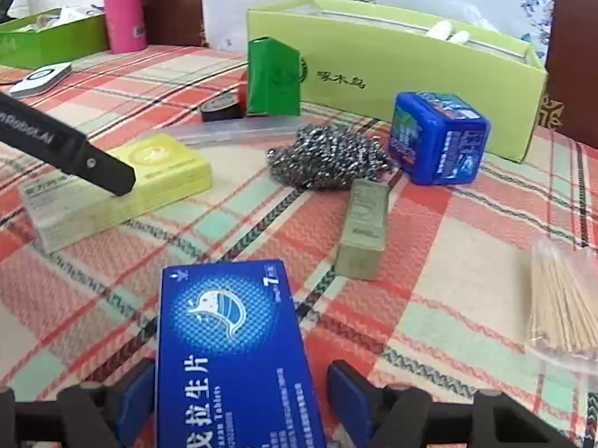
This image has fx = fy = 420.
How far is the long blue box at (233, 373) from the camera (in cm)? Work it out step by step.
Actual size ≈ 4.8 cm
Endpoints: (156, 373), (309, 373)
Size in the image = 309 - 156 = 153 px
Distance = focal length · actual size / size in the image = 420 · 4.8 / 153 = 13.2 cm
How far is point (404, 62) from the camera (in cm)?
30.5
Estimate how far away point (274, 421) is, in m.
0.116
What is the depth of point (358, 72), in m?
0.334
